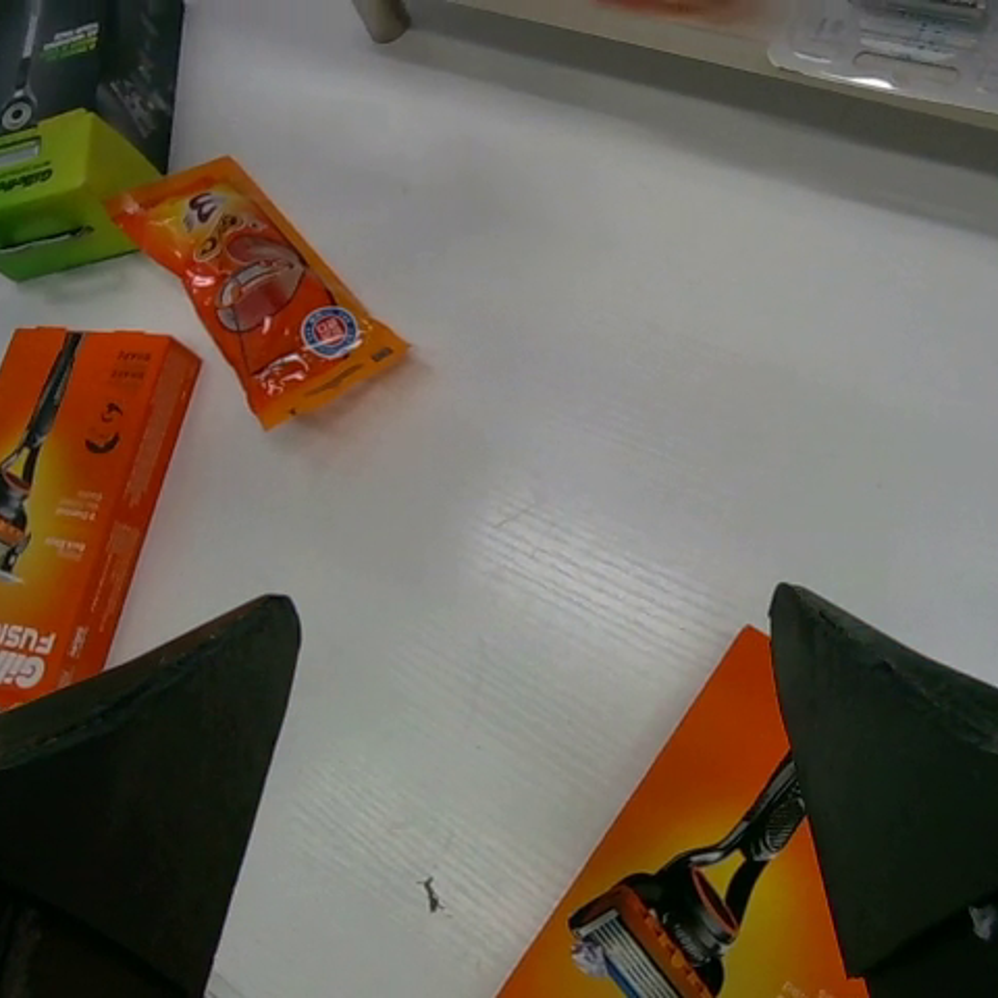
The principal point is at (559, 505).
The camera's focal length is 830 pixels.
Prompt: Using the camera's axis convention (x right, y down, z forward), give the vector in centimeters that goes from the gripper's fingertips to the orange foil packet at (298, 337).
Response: -11.2, -9.4, 21.8

